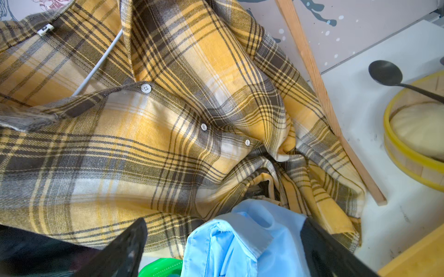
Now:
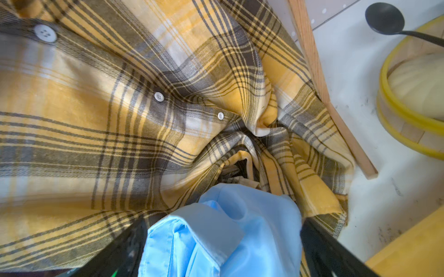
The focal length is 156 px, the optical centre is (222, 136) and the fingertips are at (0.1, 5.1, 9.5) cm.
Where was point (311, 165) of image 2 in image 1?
[327, 190]
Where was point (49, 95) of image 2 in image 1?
[140, 126]
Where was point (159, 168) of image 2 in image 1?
[197, 182]
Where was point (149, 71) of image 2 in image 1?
[198, 108]
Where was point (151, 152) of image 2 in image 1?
[193, 168]
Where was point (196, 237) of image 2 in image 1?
[237, 236]
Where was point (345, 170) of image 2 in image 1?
[357, 196]
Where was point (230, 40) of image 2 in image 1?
[260, 88]
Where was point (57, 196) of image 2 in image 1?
[131, 197]
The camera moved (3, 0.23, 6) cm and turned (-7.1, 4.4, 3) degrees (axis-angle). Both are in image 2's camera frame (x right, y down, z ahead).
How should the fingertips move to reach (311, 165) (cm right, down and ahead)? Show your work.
Match in image 1: (327, 190)
Lens distortion: small
Corrected for the turn = (327, 190) rotated by (7.1, -4.4, -3) degrees = (309, 162)
Parallax in y = 162 - 165 = -3 px, too small to triangulate
Depth by eye ≈ 25.0 cm
Right of the camera ≈ 14.3 cm
Down from the camera ≈ 4.3 cm
From the fingertips = (right, down, depth) - fingertips = (14.3, 4.3, 25.0) - (0.1, 5.1, 9.5) = (14.2, -0.8, 15.5) cm
If I closed now, would that point be between the fingertips? no
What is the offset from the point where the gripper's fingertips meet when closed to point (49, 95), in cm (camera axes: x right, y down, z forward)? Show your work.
Match in image 1: (140, 126)
Lens distortion: small
Corrected for the turn = (140, 126) rotated by (7.1, -4.4, -3) degrees = (122, 110)
Parallax in x = 122 - 49 = 73 px
Pixels from centre = 122 - 222 = -100 px
Depth = (focal length × move right - pixels from centre × move ahead) / parallax = (156 × 3 - (-100) × 6) / 73 = (468 - (-600)) / 73 = 1068 / 73 = 14.6 cm
Right of the camera ≈ -16.3 cm
Down from the camera ≈ -3.7 cm
From the fingertips = (right, down, depth) - fingertips = (-16.3, -3.7, 14.6) - (0.1, 5.1, 9.5) = (-16.4, -8.8, 5.1) cm
If I closed now, would that point be between the fingertips? no
